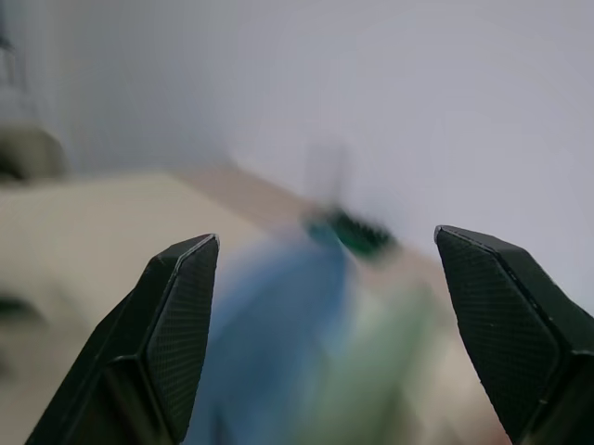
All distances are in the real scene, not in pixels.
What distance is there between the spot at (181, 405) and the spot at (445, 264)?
I get 7.3 centimeters.

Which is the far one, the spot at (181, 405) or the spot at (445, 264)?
The spot at (445, 264) is further away.

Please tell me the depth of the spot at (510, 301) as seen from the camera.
About 6.8 centimeters from the camera.

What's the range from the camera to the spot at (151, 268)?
Estimated at 7.4 centimeters.

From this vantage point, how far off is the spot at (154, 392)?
Somewhere near 6.1 centimeters.

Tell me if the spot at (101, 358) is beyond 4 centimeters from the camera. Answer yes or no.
yes

